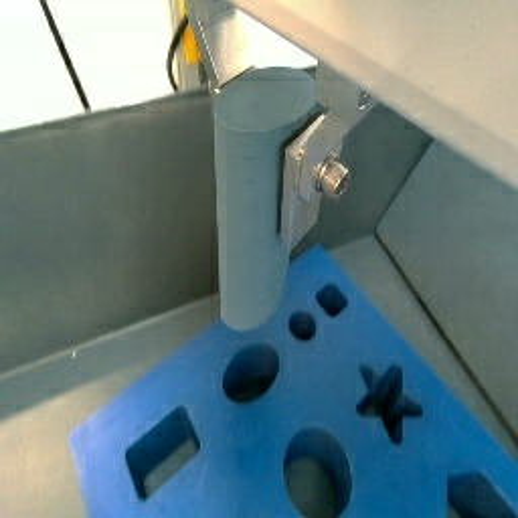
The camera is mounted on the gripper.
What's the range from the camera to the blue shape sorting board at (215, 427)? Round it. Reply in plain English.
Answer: From where the picture was taken, the blue shape sorting board at (215, 427) is about 21 cm away.
